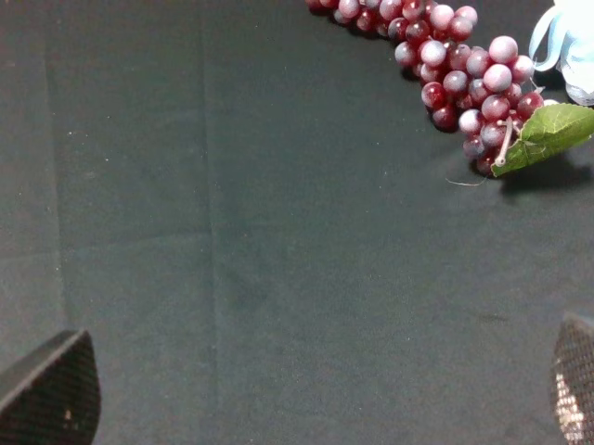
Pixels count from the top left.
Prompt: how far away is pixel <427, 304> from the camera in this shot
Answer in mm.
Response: 374 mm.

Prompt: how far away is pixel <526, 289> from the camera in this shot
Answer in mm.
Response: 379 mm.

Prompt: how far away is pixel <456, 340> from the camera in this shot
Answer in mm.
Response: 361 mm.

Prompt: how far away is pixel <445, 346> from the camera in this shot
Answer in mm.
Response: 359 mm.

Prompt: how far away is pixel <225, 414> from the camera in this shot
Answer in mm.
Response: 338 mm.

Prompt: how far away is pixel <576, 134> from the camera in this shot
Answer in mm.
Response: 380 mm.

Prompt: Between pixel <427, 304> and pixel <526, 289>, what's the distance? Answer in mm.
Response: 68 mm.

